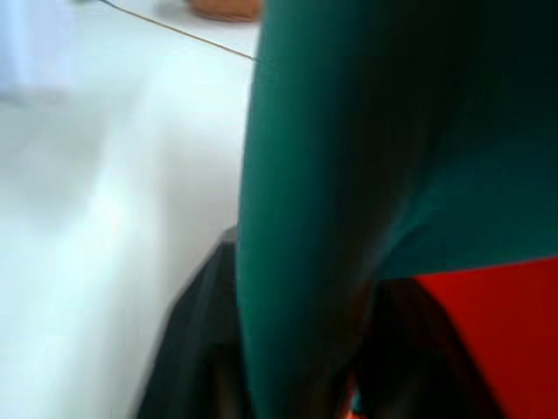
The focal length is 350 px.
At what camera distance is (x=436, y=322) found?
6.4 cm

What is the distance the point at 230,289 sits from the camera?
2.44 inches

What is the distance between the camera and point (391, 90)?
0.050 metres

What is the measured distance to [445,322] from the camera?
2.53 inches

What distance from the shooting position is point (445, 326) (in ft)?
0.209

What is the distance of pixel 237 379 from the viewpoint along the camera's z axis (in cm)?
5.6

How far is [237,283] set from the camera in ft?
0.203

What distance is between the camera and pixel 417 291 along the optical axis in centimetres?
6.7

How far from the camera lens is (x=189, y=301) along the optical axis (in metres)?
0.062
